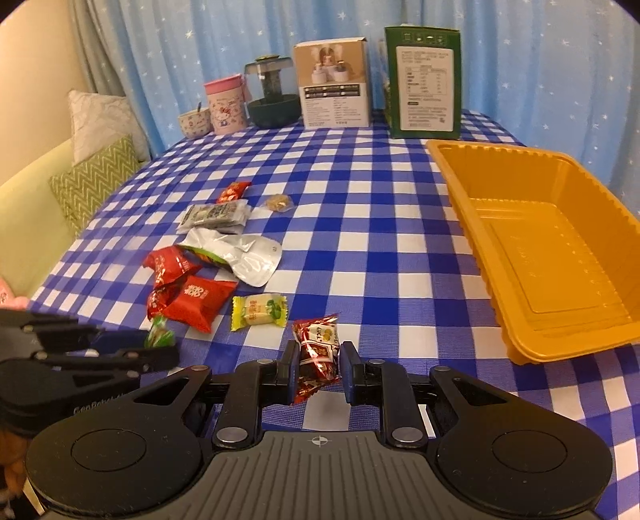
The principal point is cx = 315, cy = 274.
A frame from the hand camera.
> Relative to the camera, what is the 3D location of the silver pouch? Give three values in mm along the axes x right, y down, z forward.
(-71, -18, 265)
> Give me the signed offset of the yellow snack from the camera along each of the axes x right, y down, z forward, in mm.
(-45, 27, 224)
